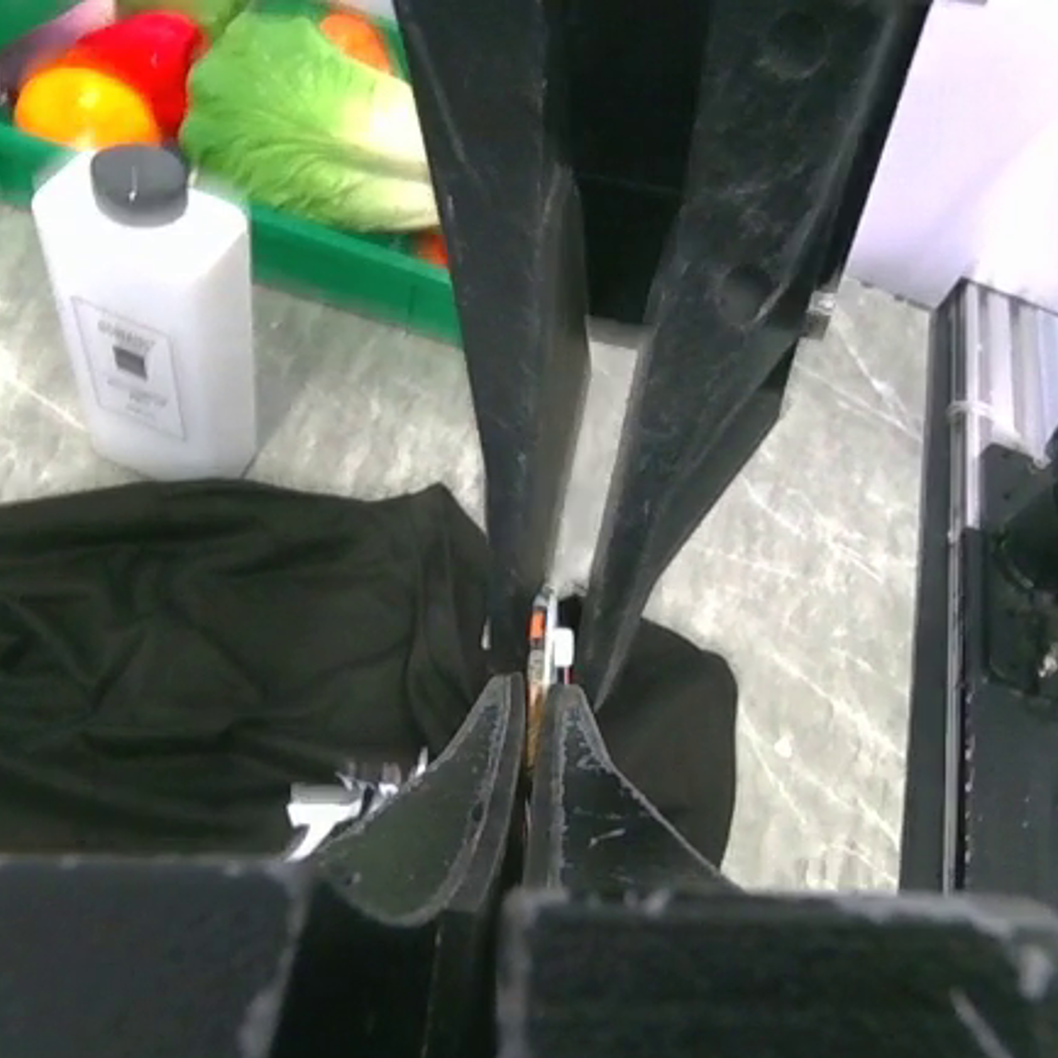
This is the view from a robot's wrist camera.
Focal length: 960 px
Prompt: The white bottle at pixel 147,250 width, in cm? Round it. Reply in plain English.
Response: The true width of the white bottle at pixel 147,250 is 8cm.

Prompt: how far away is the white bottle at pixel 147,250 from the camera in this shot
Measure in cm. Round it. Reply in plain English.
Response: The camera depth at the white bottle at pixel 147,250 is 38cm.

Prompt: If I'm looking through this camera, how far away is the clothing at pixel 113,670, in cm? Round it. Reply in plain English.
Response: Relative to the camera, the clothing at pixel 113,670 sits at a depth of 43cm.

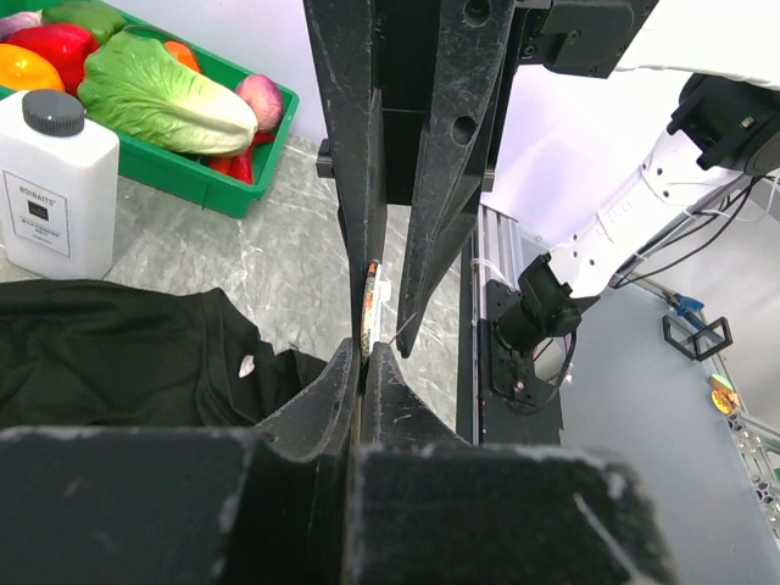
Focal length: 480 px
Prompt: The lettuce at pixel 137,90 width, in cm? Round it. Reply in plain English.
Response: The true width of the lettuce at pixel 137,90 is 9cm.

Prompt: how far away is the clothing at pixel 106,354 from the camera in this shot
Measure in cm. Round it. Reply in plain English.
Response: The camera depth at the clothing at pixel 106,354 is 41cm.

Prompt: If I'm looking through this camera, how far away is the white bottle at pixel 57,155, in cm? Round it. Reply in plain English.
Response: Relative to the camera, the white bottle at pixel 57,155 sits at a depth of 33cm.

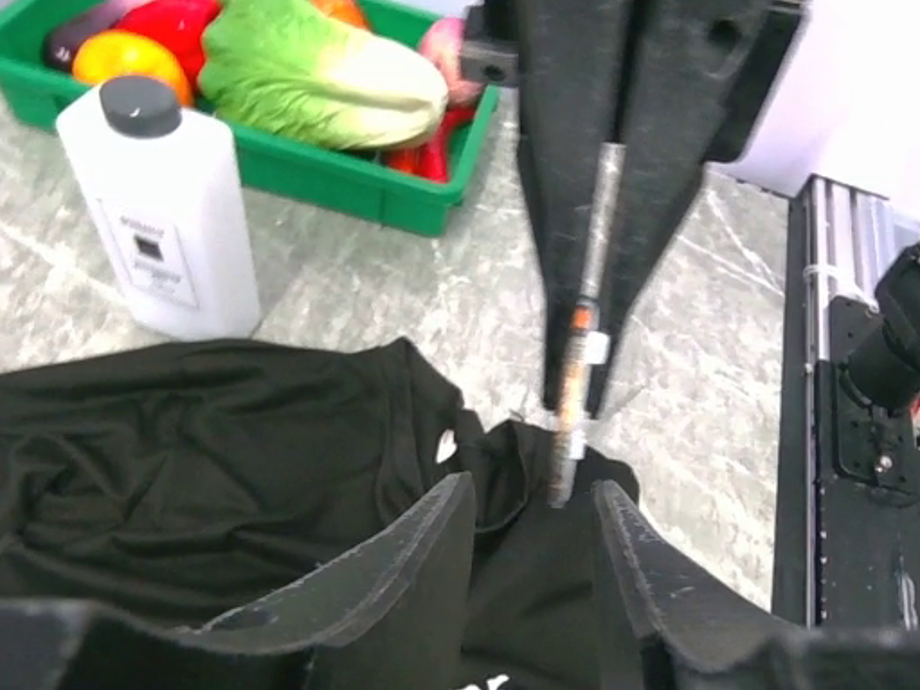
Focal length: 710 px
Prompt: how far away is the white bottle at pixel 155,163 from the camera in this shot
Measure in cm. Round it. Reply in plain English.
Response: The camera depth at the white bottle at pixel 155,163 is 36cm.

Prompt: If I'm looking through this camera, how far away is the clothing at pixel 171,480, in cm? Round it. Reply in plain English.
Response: Relative to the camera, the clothing at pixel 171,480 sits at a depth of 41cm.

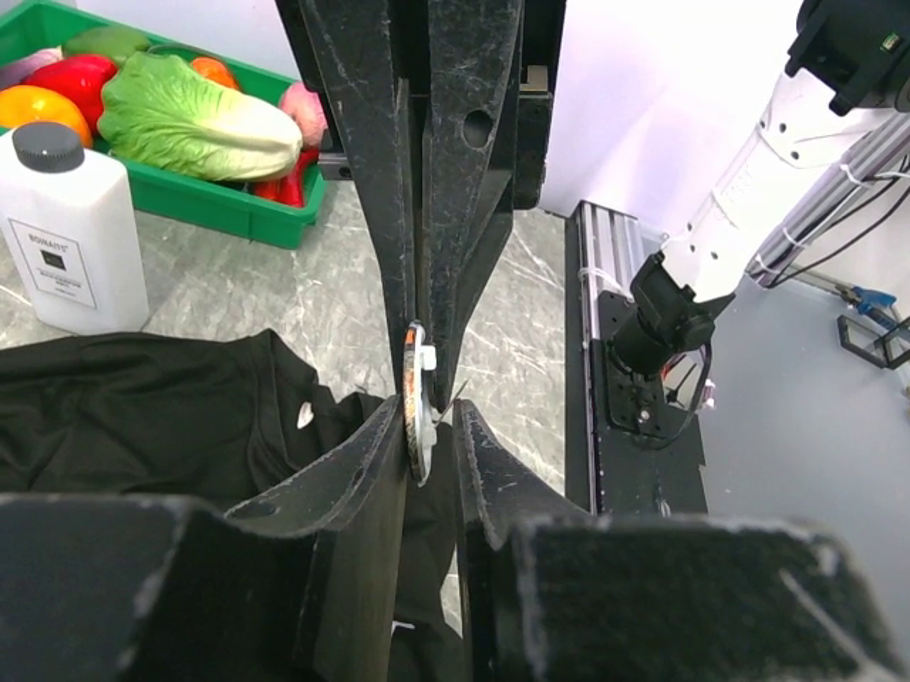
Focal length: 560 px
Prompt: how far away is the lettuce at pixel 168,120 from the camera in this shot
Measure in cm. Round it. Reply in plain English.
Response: The camera depth at the lettuce at pixel 168,120 is 51cm.

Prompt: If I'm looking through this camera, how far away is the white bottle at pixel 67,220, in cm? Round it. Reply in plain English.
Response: Relative to the camera, the white bottle at pixel 67,220 sits at a depth of 36cm.

